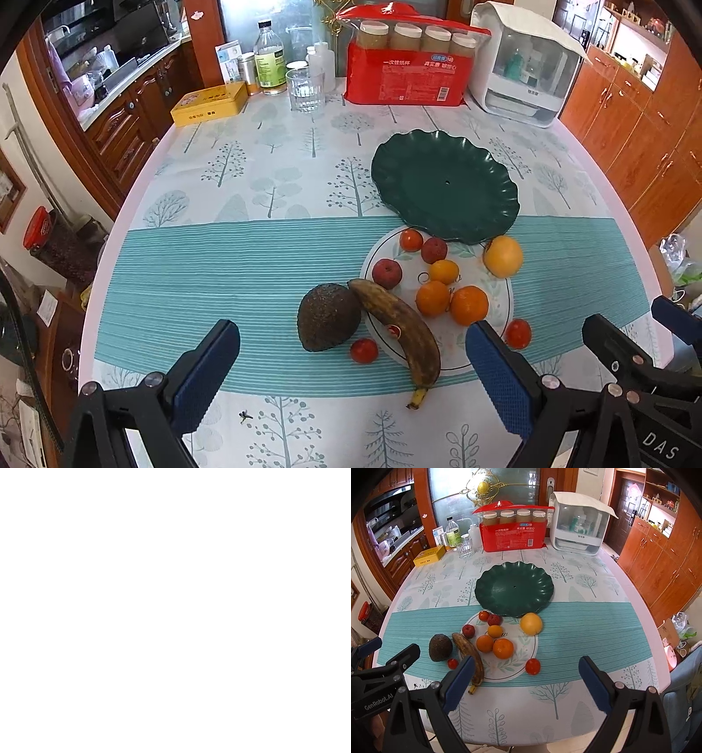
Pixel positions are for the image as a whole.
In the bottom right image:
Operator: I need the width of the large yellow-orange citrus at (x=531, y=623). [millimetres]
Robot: I'd say 51 mm.
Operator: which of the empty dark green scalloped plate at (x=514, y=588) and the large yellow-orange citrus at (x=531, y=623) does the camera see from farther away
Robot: Farther: the empty dark green scalloped plate
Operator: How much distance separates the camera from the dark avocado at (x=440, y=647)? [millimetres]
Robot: The camera is 253 mm from the dark avocado at (x=440, y=647).
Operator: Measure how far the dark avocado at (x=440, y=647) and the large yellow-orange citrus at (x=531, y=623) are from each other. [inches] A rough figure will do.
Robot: 9 in
